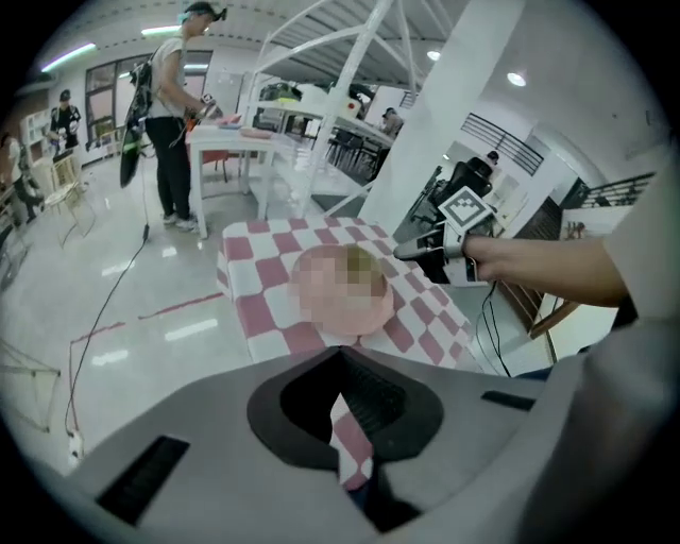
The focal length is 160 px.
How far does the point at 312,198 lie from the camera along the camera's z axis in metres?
1.725

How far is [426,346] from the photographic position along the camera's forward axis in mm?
353

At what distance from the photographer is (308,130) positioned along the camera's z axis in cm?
449.9

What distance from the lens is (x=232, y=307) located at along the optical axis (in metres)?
0.853

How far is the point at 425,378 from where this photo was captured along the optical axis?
2.29 inches

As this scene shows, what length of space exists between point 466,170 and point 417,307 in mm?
1977

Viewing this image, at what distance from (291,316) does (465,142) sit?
688.4 cm

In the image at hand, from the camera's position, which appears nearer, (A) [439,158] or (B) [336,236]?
(B) [336,236]

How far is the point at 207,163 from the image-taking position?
4.586 ft

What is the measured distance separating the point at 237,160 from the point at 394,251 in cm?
331.5

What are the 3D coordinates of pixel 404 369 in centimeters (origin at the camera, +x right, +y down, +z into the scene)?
(3.3, 5.0, 6.9)

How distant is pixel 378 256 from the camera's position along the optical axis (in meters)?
0.544

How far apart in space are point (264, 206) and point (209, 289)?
0.787 meters

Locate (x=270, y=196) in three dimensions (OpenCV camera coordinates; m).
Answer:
(-0.707, -0.776, 1.539)

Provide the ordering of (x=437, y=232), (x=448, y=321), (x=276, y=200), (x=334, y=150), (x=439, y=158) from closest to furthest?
(x=437, y=232)
(x=448, y=321)
(x=439, y=158)
(x=276, y=200)
(x=334, y=150)

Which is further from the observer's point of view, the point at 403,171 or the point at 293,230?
the point at 403,171

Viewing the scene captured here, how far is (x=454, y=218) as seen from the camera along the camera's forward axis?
21.7 centimetres
